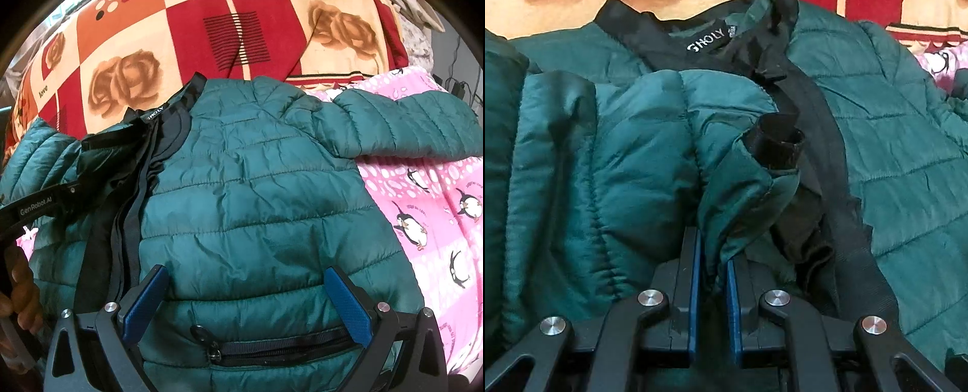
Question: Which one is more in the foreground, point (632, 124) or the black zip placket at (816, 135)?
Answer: Point (632, 124)

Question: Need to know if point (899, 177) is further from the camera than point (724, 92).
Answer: Yes

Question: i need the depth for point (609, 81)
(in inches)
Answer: Approximately 7.5 inches

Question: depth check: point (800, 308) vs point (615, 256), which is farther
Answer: Point (615, 256)

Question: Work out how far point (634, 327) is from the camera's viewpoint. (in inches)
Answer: Approximately 2.6 inches

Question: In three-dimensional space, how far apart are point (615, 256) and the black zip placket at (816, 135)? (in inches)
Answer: Approximately 5.9 inches

